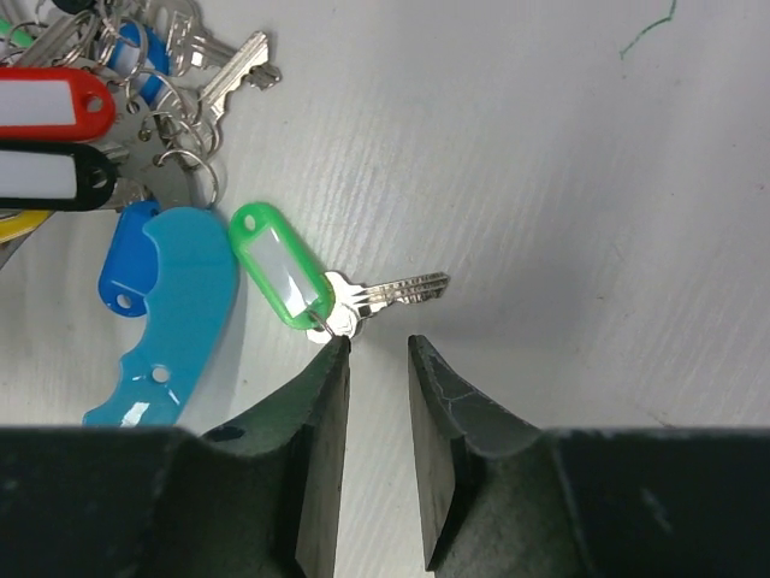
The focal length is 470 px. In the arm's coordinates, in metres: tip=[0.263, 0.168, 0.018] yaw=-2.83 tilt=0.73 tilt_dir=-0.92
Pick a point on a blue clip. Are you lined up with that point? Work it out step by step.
Blue clip: pixel (129, 271)
Where the gripper would land if lowered straight down: (387, 334)
Error right in the picture ≈ -0.099 m
Error up in the picture ≈ 0.018 m
Picture right, in the arm's axes = (cos(yaw), sin(yaw)) = (cos(-2.83), sin(-2.83)) = (-0.952, -0.307)
Picture up, in the arm's axes = (-sin(yaw), cos(yaw)) = (0.307, -0.952)
Move = error right × picture right + error up × picture up = -0.099 × (-0.952, -0.307) + 0.018 × (0.307, -0.952) = (0.100, 0.013) m
Target = tip + move = (0.263, 0.168) + (0.100, 0.013) = (0.363, 0.181) m
Distance to move = √(0.100² + 0.013²) = 0.101 m
Lined up (within 0.02 m)? 0.101 ≥ 0.02, so no
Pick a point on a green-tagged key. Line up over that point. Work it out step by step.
Green-tagged key: pixel (271, 252)
Where the gripper would land if lowered straight down: (387, 334)
Error right in the picture ≈ -0.042 m
Error up in the picture ≈ 0.027 m
Picture right, in the arm's axes = (cos(yaw), sin(yaw)) = (cos(-2.83), sin(-2.83)) = (-0.952, -0.307)
Picture up, in the arm's axes = (-sin(yaw), cos(yaw)) = (0.307, -0.952)
Move = error right × picture right + error up × picture up = -0.042 × (-0.952, -0.307) + 0.027 × (0.307, -0.952) = (0.048, -0.013) m
Target = tip + move = (0.263, 0.168) + (0.048, -0.013) = (0.311, 0.155) m
Distance to move = √(0.048² + (-0.013)²) = 0.050 m
Lined up before moving (within 0.02 m)? 0.050 ≥ 0.02, so no
